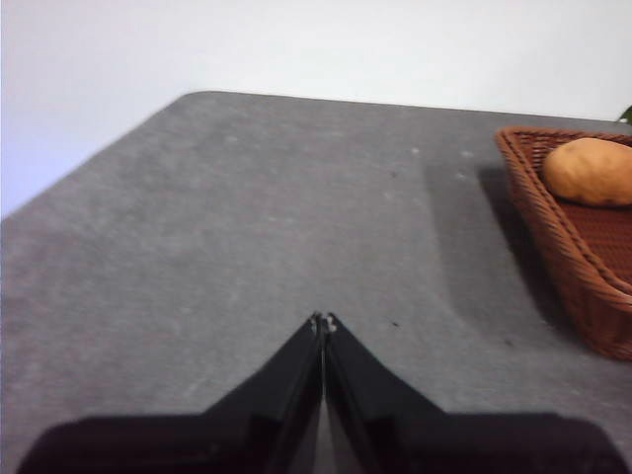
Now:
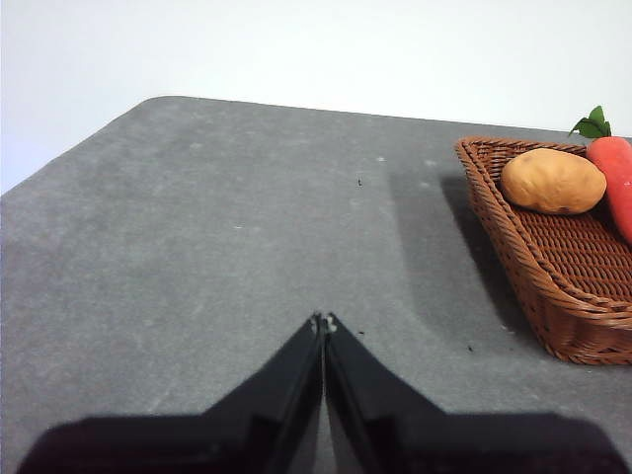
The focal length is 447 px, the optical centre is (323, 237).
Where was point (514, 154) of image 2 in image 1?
[557, 144]
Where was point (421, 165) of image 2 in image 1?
[457, 156]
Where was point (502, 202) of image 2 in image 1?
[544, 193]
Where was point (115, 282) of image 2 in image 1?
[153, 271]
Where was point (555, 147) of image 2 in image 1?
[601, 137]
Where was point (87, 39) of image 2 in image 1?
[127, 37]
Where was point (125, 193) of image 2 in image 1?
[164, 185]
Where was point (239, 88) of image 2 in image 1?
[273, 82]
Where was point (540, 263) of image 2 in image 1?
[585, 255]
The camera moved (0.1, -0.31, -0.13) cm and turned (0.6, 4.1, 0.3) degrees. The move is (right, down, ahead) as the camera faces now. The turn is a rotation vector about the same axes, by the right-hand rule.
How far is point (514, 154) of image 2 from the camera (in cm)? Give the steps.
Same point in image 1: (557, 144)
Lens distortion: small
Corrected for the turn = (557, 144) rotated by (-0.6, -4.1, -0.3) degrees = (517, 151)
Shift in x = 517 - 514 = 3 px, too small to triangulate
Depth by eye: about 47.9 cm
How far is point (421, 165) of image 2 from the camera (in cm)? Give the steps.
Same point in image 1: (457, 156)
Lens distortion: small
Corrected for the turn = (457, 156) rotated by (-0.6, -4.1, -0.3) degrees = (422, 162)
Shift in y = 162 - 165 = -3 px, too small to triangulate
Depth by eye: about 56.1 cm
